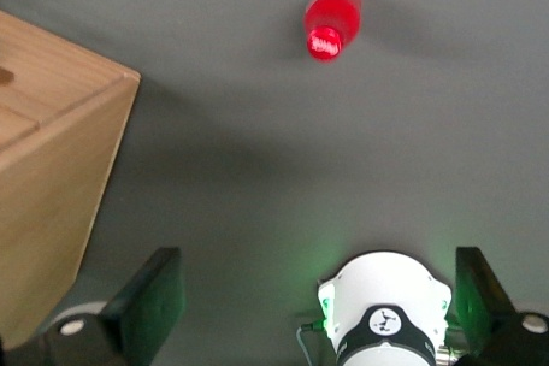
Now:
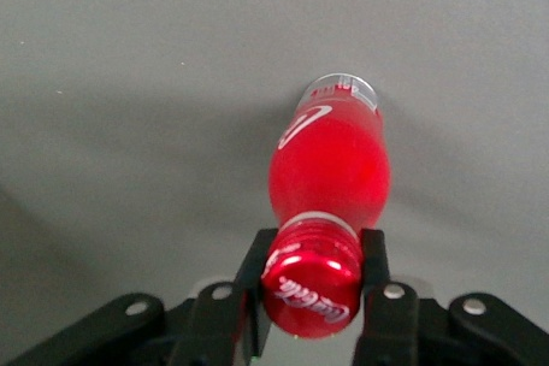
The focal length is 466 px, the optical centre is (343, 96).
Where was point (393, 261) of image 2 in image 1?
[383, 82]
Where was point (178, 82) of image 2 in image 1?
[243, 1]
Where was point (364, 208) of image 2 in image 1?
[343, 24]
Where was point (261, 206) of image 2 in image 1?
[303, 64]
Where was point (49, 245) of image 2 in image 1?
[190, 110]
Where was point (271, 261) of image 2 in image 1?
[308, 37]
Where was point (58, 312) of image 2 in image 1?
[202, 149]
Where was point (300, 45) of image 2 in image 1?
out of view
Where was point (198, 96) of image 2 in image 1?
[255, 8]
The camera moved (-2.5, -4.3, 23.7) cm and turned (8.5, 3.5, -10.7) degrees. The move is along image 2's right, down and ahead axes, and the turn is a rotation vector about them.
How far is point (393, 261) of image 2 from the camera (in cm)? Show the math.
Match in image 1: (383, 82)
Lens distortion: small
Without the rotation = (383, 82) rotated by (-8.5, -3.5, 10.7) degrees = (350, 156)
Parallax in y = 156 - 261 = -105 px
Pixels from centre = 156 - 96 = 60 px
Depth = (focal length * move down - pixels from centre * move ahead) / parallax = (466 * (-4.3) - 60 * 23.7) / (-105) = (-2003.8 - 1422) / (-105) = -3425.8 / (-105) = 32.6 cm
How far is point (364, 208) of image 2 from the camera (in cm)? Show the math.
Match in image 1: (343, 24)
Lens distortion: small
Without the rotation = (343, 24) rotated by (-8.5, -3.5, 10.7) degrees = (322, 92)
Parallax in y = 92 - 208 = -116 px
Pixels from centre = 92 - 96 = -4 px
Depth = (focal length * move down - pixels from centre * move ahead) / parallax = (466 * (-4.3) - (-4) * 23.7) / (-116) = (-2003.8 - (-94.8)) / (-116) = -1909 / (-116) = 16.5 cm
